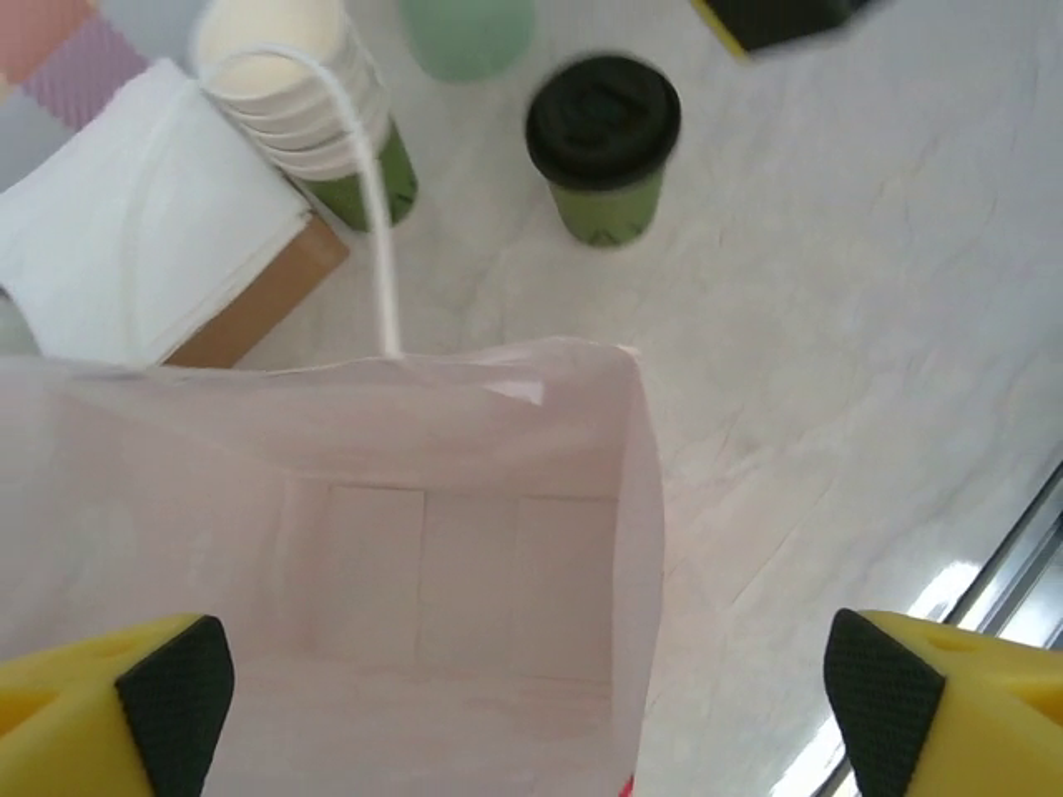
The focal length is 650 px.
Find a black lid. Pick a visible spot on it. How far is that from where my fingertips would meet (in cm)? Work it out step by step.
Where the fingertips would meet: at (527, 647), depth ~ 9.3 cm
Black lid: at (603, 117), depth ~ 35.9 cm
Forward = object depth - fingertip depth = 35.9 - 9.3 = 26.6 cm
Right of the fingertips ~ 4.4 cm
Down from the fingertips ~ -19.2 cm
Distance = sqrt(forward**2 + right**2 + down**2) = sqrt(26.6**2 + 4.4**2 + (-19.2)**2) = 33.1 cm
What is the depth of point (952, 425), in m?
0.397
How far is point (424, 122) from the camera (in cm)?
52.8
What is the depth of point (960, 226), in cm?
43.0
